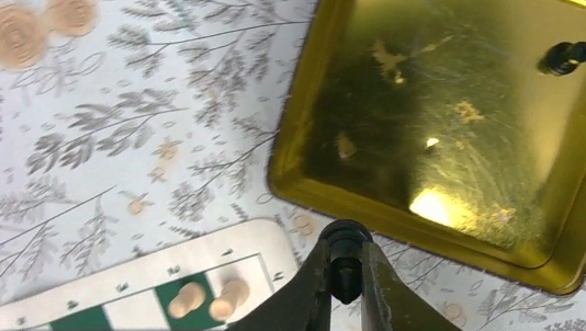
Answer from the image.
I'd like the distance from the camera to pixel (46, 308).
0.324m
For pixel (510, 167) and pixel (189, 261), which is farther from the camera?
pixel (189, 261)
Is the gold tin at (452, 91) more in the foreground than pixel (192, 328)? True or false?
true
